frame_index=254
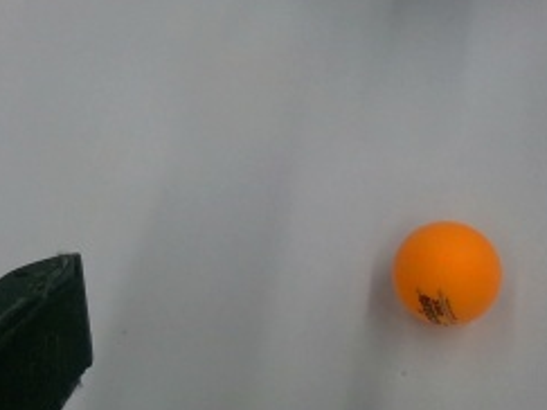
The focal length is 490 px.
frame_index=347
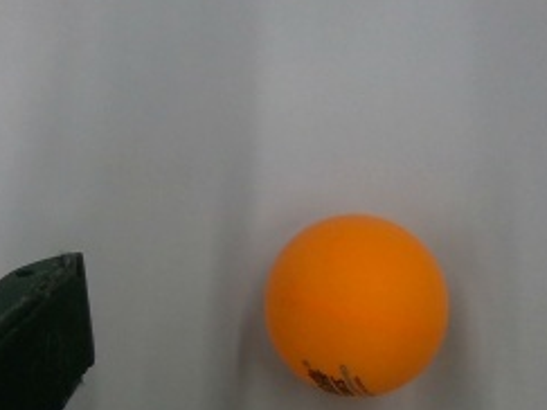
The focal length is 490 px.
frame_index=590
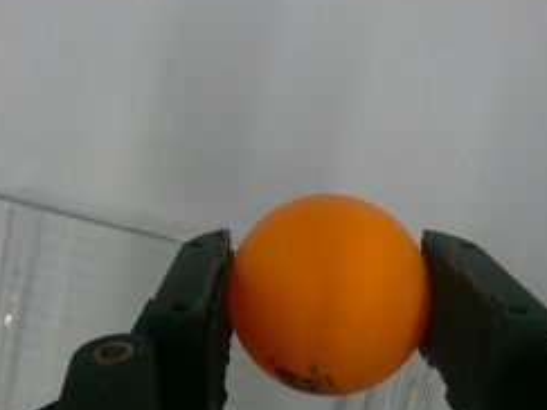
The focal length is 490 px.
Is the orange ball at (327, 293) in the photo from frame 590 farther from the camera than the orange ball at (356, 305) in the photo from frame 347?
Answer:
No
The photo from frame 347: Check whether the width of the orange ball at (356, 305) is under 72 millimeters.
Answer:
Yes
